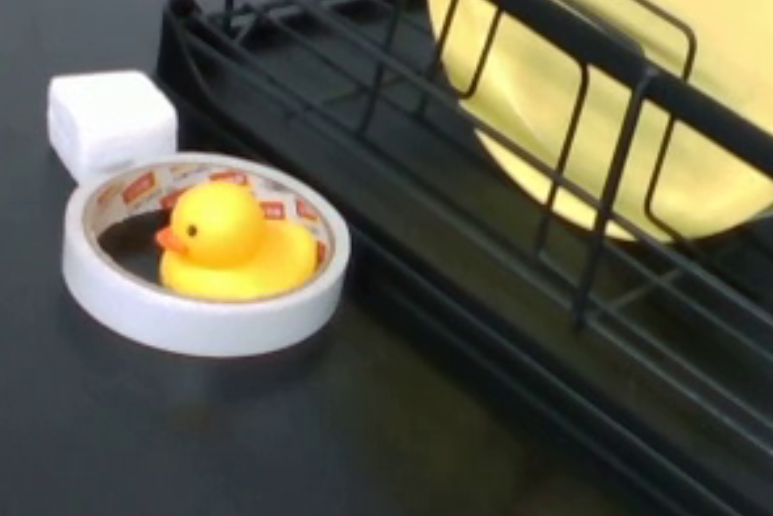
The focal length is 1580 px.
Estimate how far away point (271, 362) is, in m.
0.510
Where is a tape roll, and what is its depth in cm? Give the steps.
Pixel: (129, 305)
Edge pixels: (64, 256), (349, 256)
Apparent size = 349 - 64 = 285 px
Actual size ≈ 9.1 cm
Depth = focal length × actual size / apparent size = 1580 × 9.1 / 285 = 50.4 cm
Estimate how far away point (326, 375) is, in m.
0.512
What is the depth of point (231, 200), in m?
0.519
